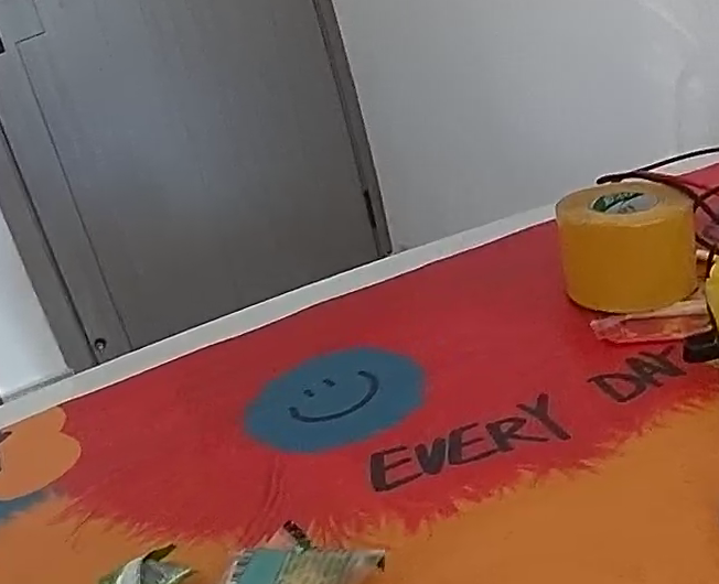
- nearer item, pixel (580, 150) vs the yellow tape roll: yellow tape roll
